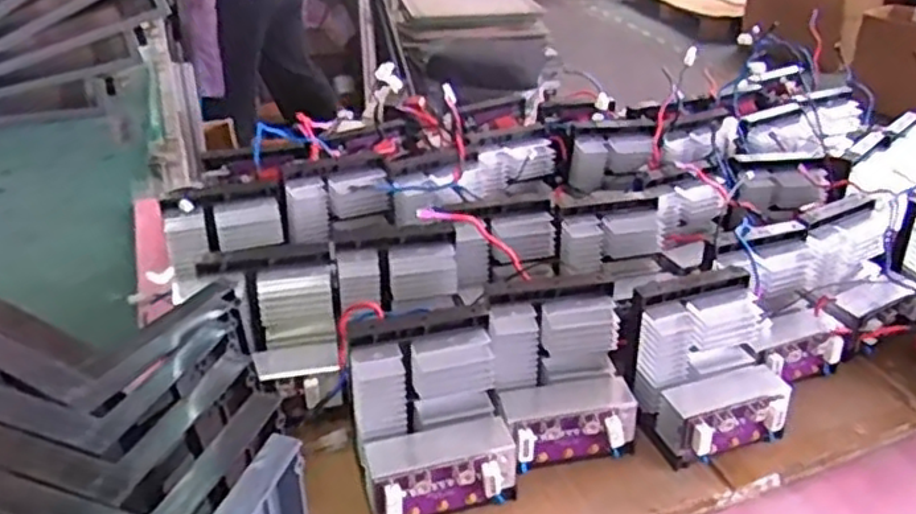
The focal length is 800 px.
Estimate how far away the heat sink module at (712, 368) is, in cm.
63.9
